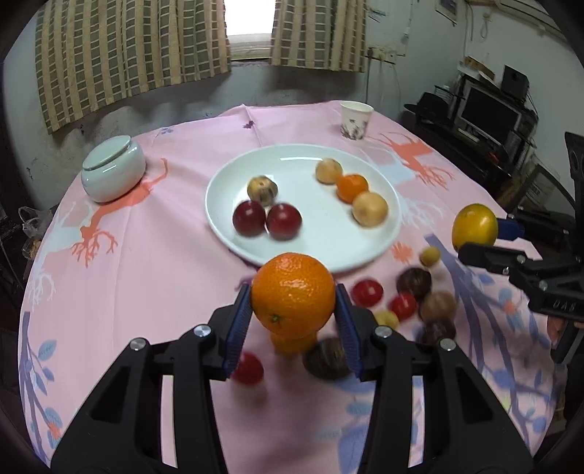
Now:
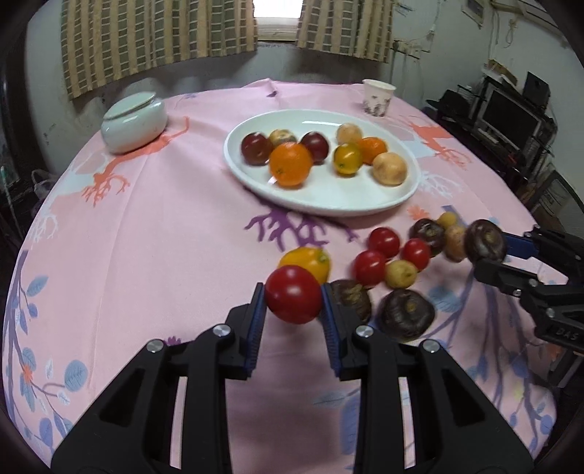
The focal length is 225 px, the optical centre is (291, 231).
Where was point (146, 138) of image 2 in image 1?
[127, 186]
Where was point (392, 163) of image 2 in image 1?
[373, 205]
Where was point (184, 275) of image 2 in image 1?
hidden
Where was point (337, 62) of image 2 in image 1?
[313, 76]
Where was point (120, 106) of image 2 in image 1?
[98, 155]
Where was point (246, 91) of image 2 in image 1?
[222, 121]
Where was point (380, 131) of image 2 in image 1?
[360, 163]
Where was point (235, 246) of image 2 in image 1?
hidden
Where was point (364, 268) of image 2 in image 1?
hidden
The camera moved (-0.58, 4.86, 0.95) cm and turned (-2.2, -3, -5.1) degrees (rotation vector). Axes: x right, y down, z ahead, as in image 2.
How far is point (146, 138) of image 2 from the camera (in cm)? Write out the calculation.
Match in image 1: (127, 186)
Lens distortion: too large to triangulate
Depth ~ 30.5 cm
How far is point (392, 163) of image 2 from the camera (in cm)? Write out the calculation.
Match in image 1: (373, 205)
Lens distortion: too large to triangulate
Depth ~ 23.9 cm
